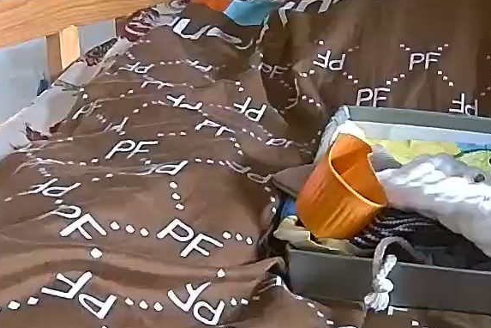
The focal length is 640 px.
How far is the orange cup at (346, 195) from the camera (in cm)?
41.8
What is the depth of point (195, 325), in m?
0.34
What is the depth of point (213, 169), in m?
0.45
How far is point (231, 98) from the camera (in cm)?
63.1
